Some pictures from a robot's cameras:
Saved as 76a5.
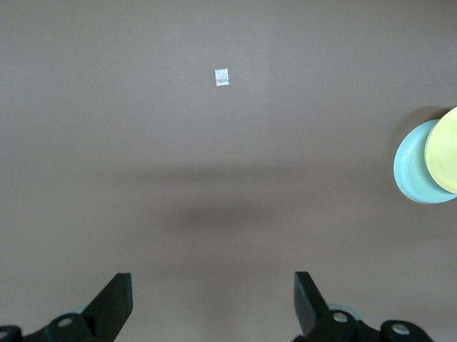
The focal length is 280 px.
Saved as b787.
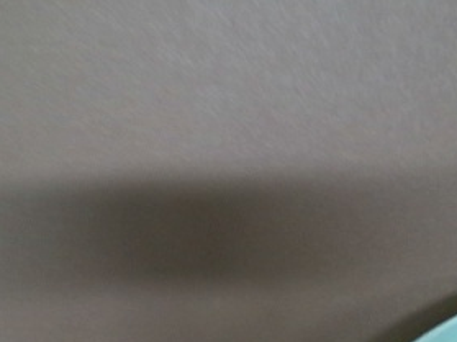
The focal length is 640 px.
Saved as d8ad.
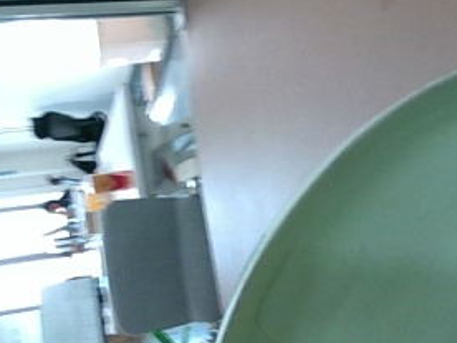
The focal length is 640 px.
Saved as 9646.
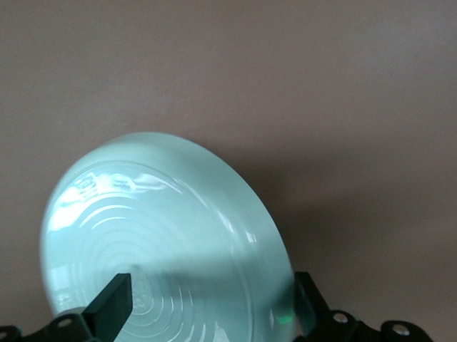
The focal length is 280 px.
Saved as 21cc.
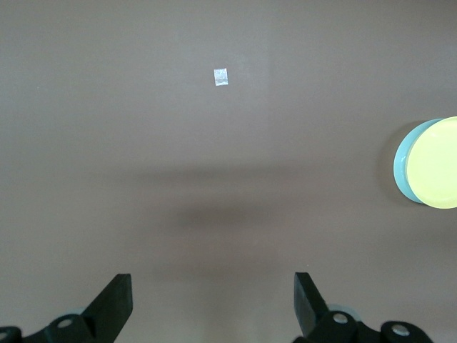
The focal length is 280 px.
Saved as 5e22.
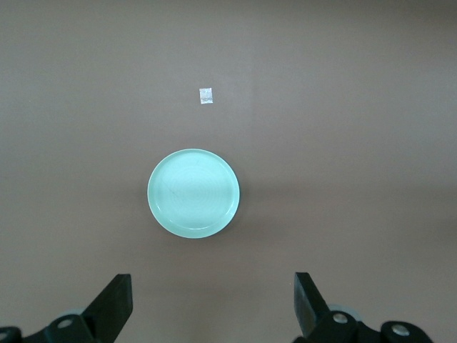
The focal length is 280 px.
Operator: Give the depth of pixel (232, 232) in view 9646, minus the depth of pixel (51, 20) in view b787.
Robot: -39 millimeters
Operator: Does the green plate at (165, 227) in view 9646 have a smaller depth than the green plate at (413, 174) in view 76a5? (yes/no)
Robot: Yes
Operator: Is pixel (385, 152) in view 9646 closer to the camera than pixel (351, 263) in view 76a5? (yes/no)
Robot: Yes
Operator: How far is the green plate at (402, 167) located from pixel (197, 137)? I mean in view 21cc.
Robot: 423 millimeters
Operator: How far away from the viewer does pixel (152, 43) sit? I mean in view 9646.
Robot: 203 millimeters
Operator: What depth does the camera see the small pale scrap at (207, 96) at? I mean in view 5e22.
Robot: 544 millimeters
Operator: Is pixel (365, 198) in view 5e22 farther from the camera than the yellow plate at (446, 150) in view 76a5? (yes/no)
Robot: Yes
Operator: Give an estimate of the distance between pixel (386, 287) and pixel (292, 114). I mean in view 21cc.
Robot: 464 millimeters
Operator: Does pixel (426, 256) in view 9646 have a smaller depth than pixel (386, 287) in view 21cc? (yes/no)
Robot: Yes
